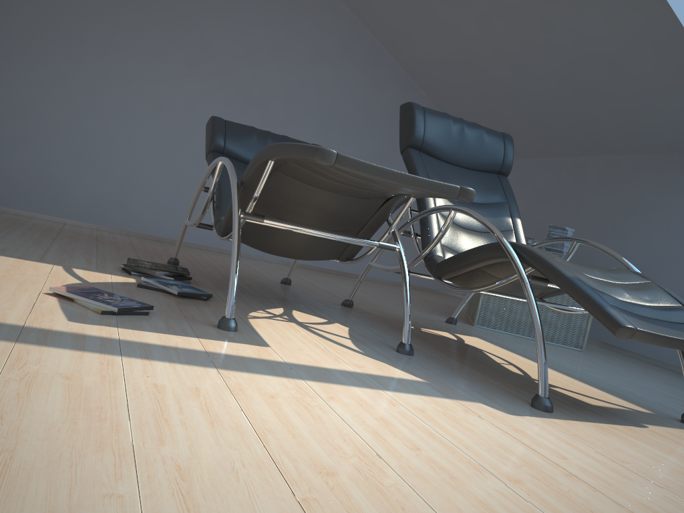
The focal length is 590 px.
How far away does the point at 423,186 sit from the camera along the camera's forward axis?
202cm

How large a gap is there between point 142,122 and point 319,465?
449cm

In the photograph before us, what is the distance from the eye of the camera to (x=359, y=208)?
8.70ft

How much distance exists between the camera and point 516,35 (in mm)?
4337

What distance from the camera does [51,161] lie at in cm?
480

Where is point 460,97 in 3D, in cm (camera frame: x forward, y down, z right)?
(559, -150, 112)

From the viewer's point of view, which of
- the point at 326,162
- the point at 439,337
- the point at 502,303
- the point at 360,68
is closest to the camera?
the point at 326,162

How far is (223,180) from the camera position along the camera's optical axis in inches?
125

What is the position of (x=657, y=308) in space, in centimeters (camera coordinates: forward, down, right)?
(220, 19, 117)

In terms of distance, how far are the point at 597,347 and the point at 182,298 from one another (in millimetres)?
3221

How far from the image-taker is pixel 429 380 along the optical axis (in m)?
2.07

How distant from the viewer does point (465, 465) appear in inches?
51.5

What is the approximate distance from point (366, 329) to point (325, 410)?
4.62 feet

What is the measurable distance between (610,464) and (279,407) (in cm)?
88

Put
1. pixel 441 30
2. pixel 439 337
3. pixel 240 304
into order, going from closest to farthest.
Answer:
pixel 240 304 → pixel 439 337 → pixel 441 30

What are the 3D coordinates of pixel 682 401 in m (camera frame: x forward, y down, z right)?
(2.81, 0.69, 1.62)

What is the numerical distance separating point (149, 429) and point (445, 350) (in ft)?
6.12

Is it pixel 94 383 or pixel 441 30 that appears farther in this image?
pixel 441 30

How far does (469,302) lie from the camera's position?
182 inches

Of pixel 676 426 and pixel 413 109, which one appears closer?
pixel 676 426

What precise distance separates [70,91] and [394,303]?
311 cm

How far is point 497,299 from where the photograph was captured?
400 cm

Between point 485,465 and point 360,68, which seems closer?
point 485,465
